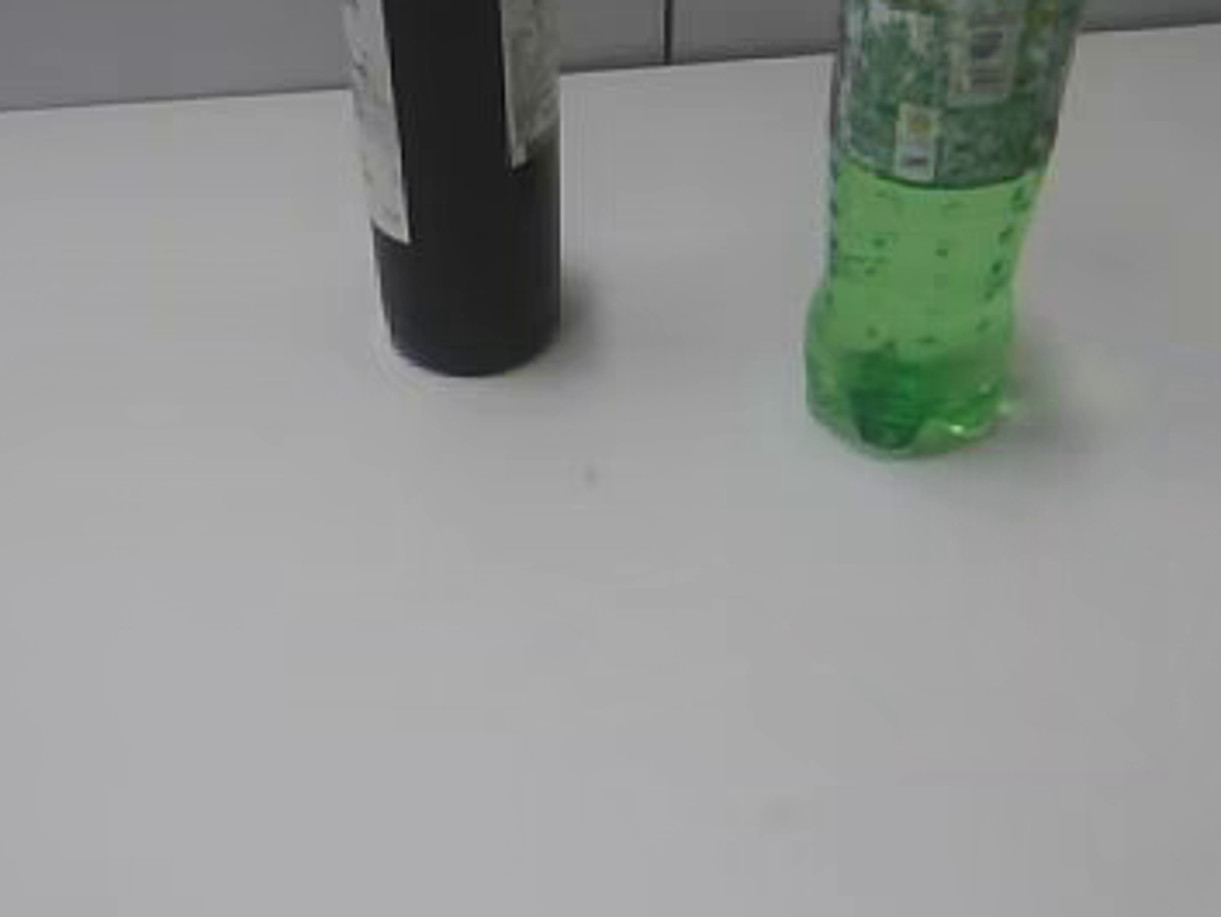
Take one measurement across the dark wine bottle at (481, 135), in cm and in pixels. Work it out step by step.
True size ~ 5.7 cm
Edge pixels: (359, 140), (559, 132)
Size in the image = sqrt((559 - 359)**2 + (140 - 132)**2) = 200 px
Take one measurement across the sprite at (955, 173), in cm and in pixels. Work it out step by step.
True size ~ 5.4 cm
Edge pixels: (829, 161), (1043, 182)
Size in the image = sqrt((1043 - 829)**2 + (182 - 161)**2) = 215 px
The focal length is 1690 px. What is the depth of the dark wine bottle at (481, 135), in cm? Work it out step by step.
Depth = focal length * true size / size in the image = 1690 * 5.7 / 200 = 48.2 cm
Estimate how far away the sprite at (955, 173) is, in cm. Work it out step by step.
Depth = focal length * true size / size in the image = 1690 * 5.4 / 215 = 42.4 cm
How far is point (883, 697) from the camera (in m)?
0.425
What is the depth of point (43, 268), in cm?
56.6
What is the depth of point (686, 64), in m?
0.653
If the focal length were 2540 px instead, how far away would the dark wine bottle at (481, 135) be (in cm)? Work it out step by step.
Depth = focal length * true size / size in the image = 2540 * 5.7 / 200 = 72.4 cm
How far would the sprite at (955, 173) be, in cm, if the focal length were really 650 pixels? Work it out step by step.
Depth = focal length * true size / size in the image = 650 * 5.4 / 215 = 16.3 cm
